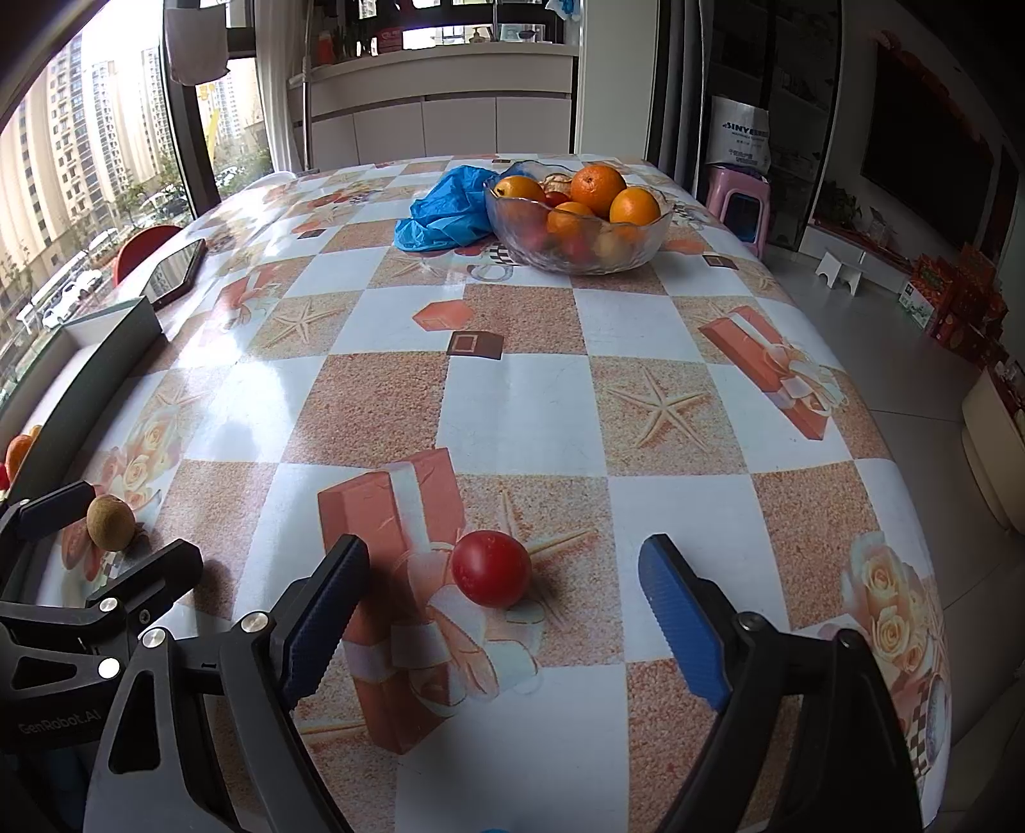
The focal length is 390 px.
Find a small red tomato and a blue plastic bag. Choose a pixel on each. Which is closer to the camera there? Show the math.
Small red tomato: at (489, 562), depth ≈ 10.0 cm
Blue plastic bag: at (450, 218), depth ≈ 24.6 cm
Comparison: 10.0 < 24.6
Closer: small red tomato
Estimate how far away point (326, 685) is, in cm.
9.1
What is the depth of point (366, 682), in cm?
9.3
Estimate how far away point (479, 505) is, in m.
0.131
